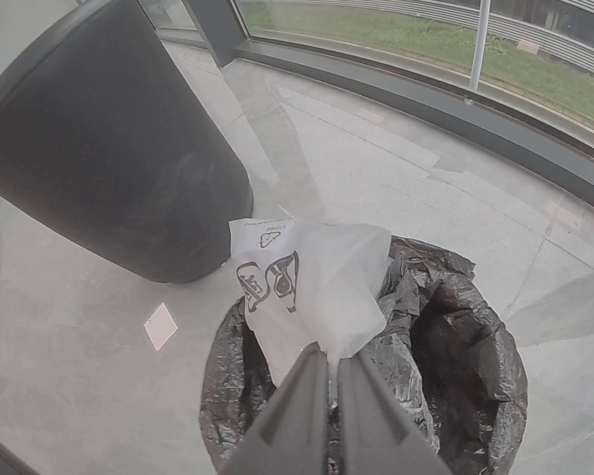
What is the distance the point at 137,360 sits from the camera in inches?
19.23

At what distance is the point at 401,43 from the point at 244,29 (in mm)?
663

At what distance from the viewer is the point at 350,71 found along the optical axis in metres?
0.602

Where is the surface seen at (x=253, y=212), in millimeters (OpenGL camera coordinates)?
(-91, 50, -558)

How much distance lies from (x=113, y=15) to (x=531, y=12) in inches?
22.92

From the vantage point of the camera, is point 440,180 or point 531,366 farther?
point 440,180

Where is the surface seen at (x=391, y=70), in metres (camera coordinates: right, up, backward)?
(0.226, 0.403, -0.555)

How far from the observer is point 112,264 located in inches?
24.45

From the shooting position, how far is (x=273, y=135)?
649 millimetres

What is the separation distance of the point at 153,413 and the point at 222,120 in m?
0.742

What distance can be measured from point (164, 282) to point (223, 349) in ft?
1.136

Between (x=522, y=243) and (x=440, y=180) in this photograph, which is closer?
(x=522, y=243)

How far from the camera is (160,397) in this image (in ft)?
1.447

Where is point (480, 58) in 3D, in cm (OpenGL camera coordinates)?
(35.0, 33.8, -37.7)

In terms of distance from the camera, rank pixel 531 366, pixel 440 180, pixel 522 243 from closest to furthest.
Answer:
pixel 531 366 < pixel 522 243 < pixel 440 180

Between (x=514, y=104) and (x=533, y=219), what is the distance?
9.34 inches

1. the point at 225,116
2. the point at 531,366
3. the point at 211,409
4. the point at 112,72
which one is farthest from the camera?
the point at 225,116

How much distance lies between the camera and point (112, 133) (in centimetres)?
25.3

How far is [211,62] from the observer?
3.263 ft

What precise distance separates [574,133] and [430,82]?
0.328m

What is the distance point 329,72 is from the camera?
631 mm

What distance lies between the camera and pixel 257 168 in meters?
0.612
